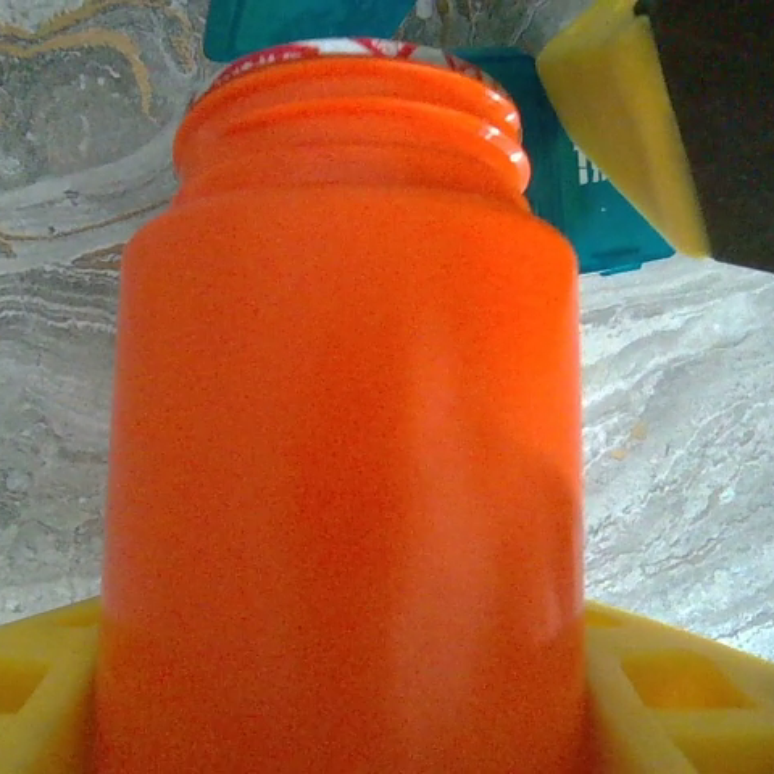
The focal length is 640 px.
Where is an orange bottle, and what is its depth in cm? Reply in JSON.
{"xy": [347, 405], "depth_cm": 5.5}
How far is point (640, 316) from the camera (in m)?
0.150
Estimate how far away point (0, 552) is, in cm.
11.6
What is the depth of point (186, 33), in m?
0.110
